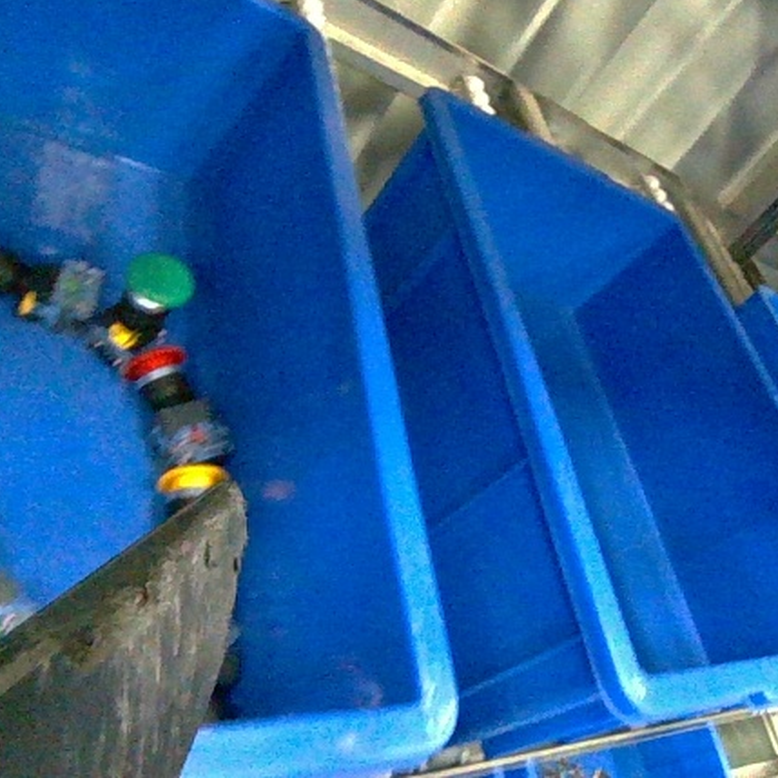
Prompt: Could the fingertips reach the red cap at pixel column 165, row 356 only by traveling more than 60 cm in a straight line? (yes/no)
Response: no

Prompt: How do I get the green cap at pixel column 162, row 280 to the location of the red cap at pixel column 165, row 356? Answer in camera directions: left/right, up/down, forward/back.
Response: right 0.0 cm / down 4.5 cm / forward 0.5 cm

